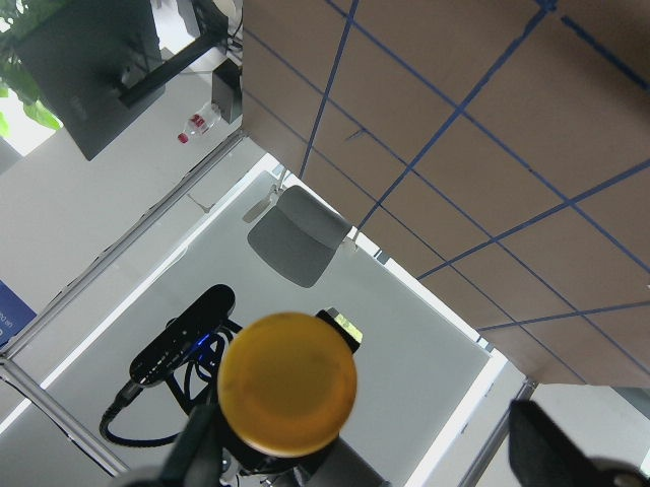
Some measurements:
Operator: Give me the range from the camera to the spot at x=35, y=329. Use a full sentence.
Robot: The spot at x=35, y=329 sits 117.8cm from the camera.
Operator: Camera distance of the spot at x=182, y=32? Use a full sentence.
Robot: The spot at x=182, y=32 appears at a camera distance of 138.9cm.
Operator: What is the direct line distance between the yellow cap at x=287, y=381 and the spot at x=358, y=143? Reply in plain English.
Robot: Straight-line distance, the yellow cap at x=287, y=381 to the spot at x=358, y=143: 97.2cm.
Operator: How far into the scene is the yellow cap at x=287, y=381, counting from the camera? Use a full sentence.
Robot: From the lens, the yellow cap at x=287, y=381 is about 14.6cm away.
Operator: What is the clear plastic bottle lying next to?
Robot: It is lying on the pale surface next to the base of the black monitor stand.
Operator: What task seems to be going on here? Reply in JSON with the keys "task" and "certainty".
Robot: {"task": "possibly handling or moving a round orange-yellow object above a pale work surface", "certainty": "low"}
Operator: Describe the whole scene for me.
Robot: A tilted view looks down on pale work surfaces with metal rails, beside a brown tiled area with dark lines. A round orange-yellow object is close to the camera, with black devices, cables and a dark grey flat-sided item behind it. A black screen on a stand, a small plastic bottle and some green leaves are near the upper left.
